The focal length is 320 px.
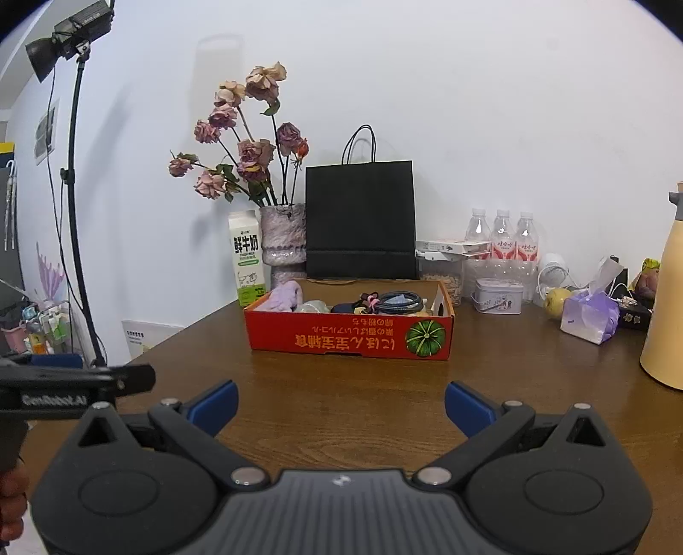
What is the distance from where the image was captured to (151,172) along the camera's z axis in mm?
943

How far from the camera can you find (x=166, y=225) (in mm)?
990

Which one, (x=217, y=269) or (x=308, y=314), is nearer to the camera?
(x=308, y=314)

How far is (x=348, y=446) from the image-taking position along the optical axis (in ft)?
0.992

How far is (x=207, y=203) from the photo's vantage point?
3.015 feet

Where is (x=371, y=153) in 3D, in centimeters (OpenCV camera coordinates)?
(7.3, -39.7, 74.8)

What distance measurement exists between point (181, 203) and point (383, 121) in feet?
2.329

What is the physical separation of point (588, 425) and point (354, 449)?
0.859 feet

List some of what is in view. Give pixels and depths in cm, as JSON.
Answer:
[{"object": "brown wooden table", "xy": [342, 384], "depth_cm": 41.8}, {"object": "tin", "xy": [497, 295], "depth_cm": 63.6}, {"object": "lilac cloth", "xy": [284, 298], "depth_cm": 56.1}, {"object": "shallow red cardboard box", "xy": [342, 340], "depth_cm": 48.7}, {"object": "milk carton", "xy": [246, 255], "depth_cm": 75.1}, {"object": "black paper bag", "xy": [361, 219], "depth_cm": 69.6}]

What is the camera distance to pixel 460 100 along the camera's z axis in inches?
25.04

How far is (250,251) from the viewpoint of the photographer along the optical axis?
2.469 ft

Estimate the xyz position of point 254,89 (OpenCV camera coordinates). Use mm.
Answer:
(-166, -409, 475)

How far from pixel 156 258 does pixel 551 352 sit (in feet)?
4.084

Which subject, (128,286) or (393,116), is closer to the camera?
(393,116)

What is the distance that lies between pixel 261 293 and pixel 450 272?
46.4 cm

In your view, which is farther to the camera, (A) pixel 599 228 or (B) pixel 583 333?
(A) pixel 599 228

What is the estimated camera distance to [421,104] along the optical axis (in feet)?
2.195

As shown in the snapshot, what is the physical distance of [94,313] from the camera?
1.287 metres
